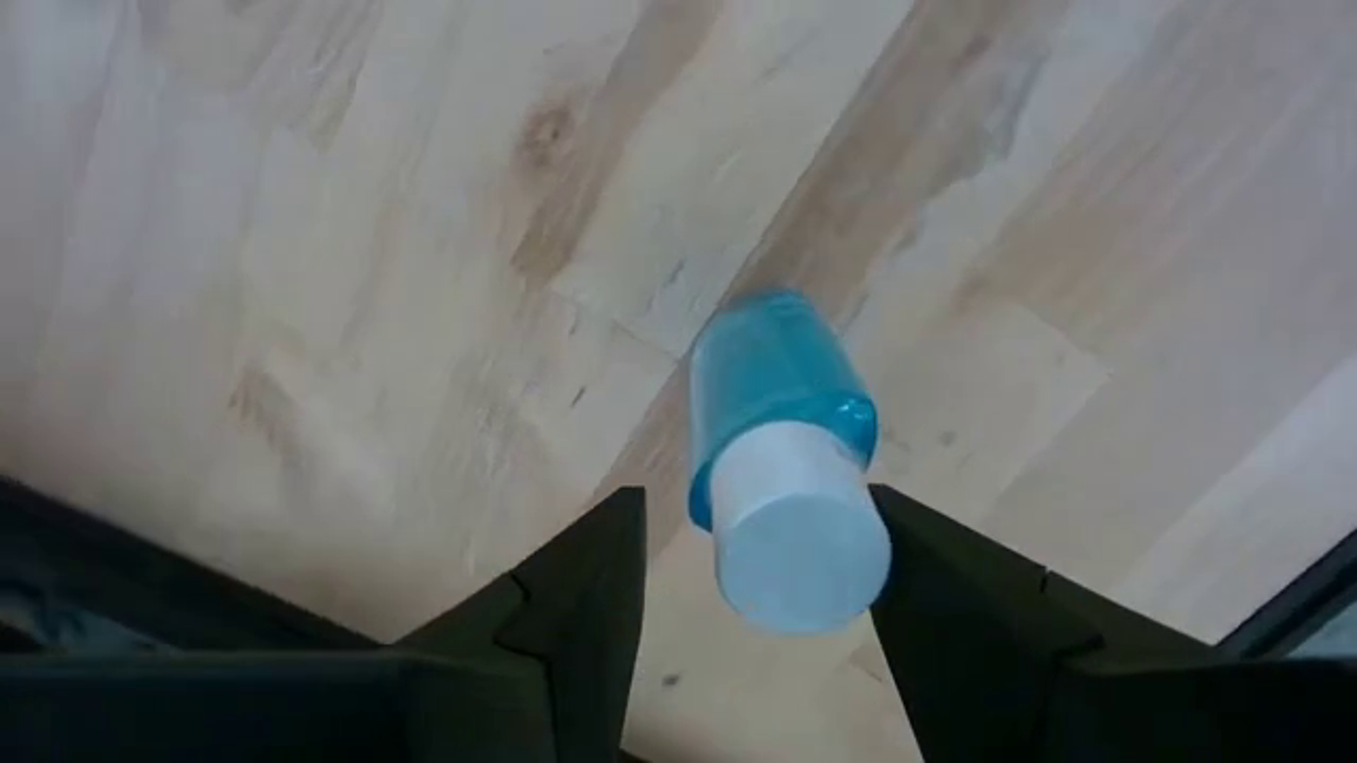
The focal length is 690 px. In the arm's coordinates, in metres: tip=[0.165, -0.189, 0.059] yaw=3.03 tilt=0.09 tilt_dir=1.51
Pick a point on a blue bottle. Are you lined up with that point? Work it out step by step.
Blue bottle: at (783, 465)
Spot straight below the gripper: (747, 507)
Error right in the picture ~ 0.003 m
Error up in the picture ~ 0.014 m
Picture right, in the arm's axes = (cos(yaw), sin(yaw)) = (cos(3.03), sin(3.03)) = (-0.994, 0.111)
Picture up, in the arm's axes = (-sin(yaw), cos(yaw)) = (-0.111, -0.994)
Move = error right * picture right + error up * picture up = 0.003 * (-0.994, 0.111) + 0.014 * (-0.111, -0.994) = (-0.005, -0.014) m
Goal = tip + move = (0.165, -0.189) + (-0.005, -0.014) = (0.160, -0.203) m
Distance to move = sqrt((-0.005)**2 + (-0.014)**2) = 0.015 m
Lined up (within 0.02 m)? 0.015 < 0.02, so yes
